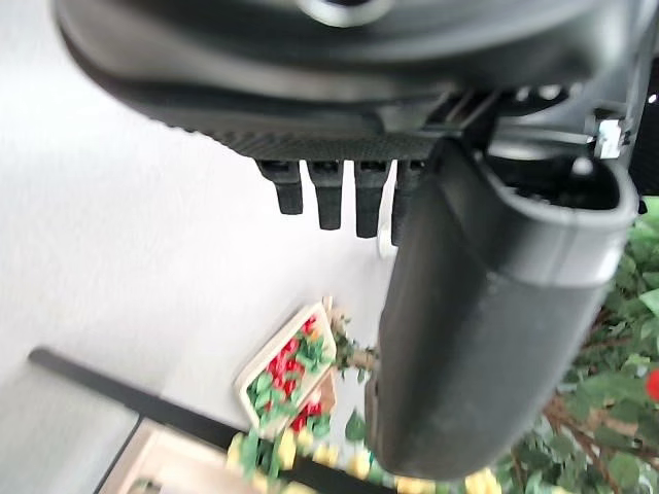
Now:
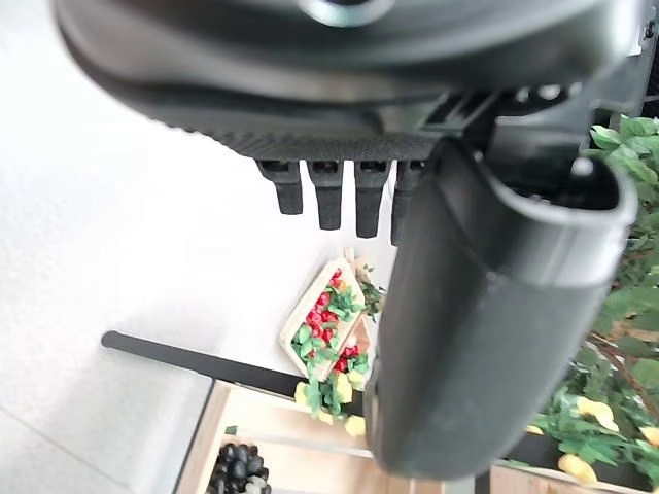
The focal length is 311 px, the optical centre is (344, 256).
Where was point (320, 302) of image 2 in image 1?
[288, 348]
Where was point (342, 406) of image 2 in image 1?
[280, 472]
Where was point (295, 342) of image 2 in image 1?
[251, 389]
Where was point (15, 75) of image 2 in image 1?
[15, 70]
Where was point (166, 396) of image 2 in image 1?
[89, 434]
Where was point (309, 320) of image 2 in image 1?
[272, 367]
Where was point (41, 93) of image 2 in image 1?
[37, 91]
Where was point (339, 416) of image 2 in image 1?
[276, 481]
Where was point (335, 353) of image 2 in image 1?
[294, 408]
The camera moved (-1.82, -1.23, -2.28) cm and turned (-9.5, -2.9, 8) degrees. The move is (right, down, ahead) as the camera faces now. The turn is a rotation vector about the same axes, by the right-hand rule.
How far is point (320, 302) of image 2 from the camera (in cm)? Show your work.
In image 1: (288, 348)
Lens distortion: small
Corrected for the turn = (288, 348) rotated by (9.5, 2.9, -8) degrees = (315, 299)
Disparity in x = 315 - 320 = -5 px, too small to triangulate
Estimated depth ≈ 122.4 cm
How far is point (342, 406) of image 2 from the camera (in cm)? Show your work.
In image 1: (280, 472)
Lens distortion: small
Corrected for the turn = (280, 472) rotated by (9.5, 2.9, -8) degrees = (326, 407)
Disparity in x = 326 - 342 = -16 px
Pixels from centre = 326 - 344 = -18 px
Depth = (focal length * move right - pixels from centre * move ahead) / disparity = (311 * (-1.82) - (-18) * (-2.28)) / (-16) = (-566.02 - 41.04) / (-16) = -607.06 / (-16) = 37.9 cm
